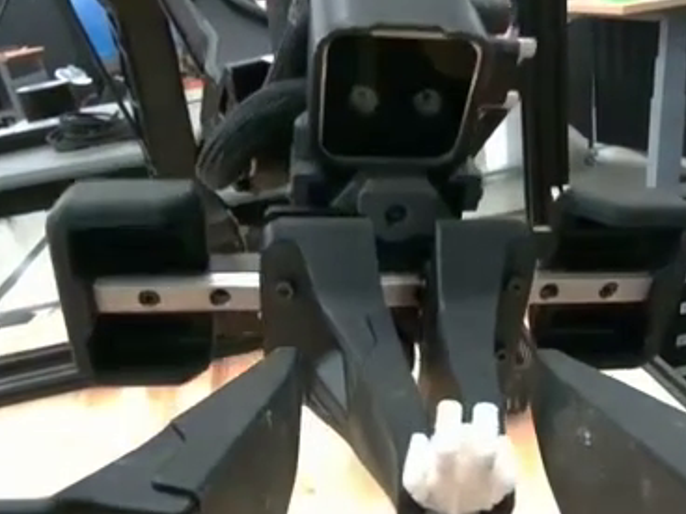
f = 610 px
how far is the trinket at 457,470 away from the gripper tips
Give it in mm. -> 18mm in a straight line.
